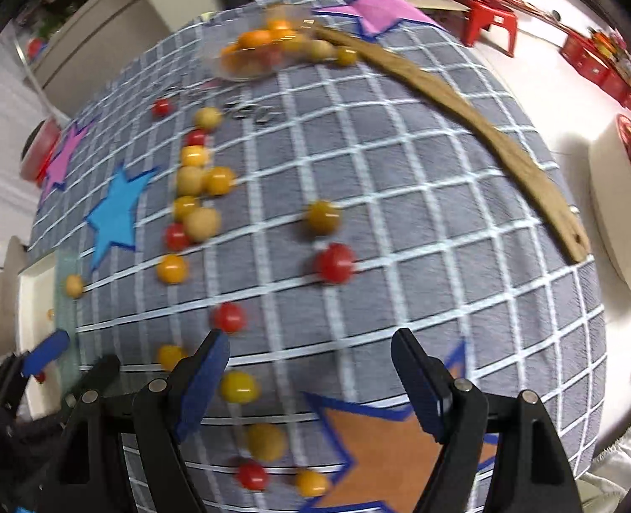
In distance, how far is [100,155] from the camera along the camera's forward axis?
24.8 centimetres

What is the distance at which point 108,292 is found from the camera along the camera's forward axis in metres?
0.19

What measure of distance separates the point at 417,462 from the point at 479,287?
0.400 feet

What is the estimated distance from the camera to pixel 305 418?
0.457ft

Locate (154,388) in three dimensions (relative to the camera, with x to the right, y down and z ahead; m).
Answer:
(-0.051, 0.042, 0.063)

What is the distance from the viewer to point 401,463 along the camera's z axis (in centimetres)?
12.0

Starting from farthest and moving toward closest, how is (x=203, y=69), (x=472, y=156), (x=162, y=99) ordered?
(x=203, y=69) > (x=162, y=99) > (x=472, y=156)

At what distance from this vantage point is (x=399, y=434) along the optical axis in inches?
4.99

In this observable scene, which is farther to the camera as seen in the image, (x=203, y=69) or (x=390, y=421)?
(x=203, y=69)

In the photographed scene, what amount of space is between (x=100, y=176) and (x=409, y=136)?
35.1 centimetres

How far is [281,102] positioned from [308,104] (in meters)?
0.03

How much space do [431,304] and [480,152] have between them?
0.410 ft

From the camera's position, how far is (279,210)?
175mm

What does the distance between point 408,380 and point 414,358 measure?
1.1 centimetres

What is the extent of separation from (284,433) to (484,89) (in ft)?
1.09

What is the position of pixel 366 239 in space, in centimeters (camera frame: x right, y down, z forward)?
(3.2, -1.1, 16.0)

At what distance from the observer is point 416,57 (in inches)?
7.55

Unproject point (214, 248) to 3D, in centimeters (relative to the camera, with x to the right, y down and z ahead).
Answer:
(-7.2, -0.6, 17.6)

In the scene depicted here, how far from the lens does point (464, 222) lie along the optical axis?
151 millimetres

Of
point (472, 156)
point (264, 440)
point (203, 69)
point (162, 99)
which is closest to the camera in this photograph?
point (264, 440)

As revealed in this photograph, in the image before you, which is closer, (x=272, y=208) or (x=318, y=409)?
(x=318, y=409)

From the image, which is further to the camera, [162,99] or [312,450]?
[162,99]

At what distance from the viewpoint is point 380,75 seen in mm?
193
